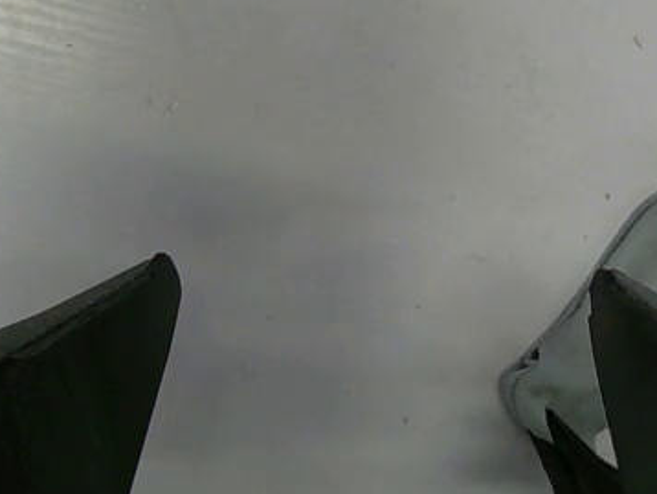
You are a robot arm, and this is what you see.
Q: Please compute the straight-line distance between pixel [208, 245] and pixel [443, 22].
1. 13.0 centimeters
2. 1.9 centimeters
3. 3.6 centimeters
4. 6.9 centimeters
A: 1
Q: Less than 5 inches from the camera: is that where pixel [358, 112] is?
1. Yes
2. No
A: 2
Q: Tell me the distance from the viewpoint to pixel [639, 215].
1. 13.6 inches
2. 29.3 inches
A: 1
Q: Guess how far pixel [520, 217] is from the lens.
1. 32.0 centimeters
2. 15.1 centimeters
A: 1
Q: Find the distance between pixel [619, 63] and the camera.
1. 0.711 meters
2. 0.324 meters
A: 2
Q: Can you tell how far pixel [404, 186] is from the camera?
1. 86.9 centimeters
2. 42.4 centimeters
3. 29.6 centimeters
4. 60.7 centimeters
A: 3
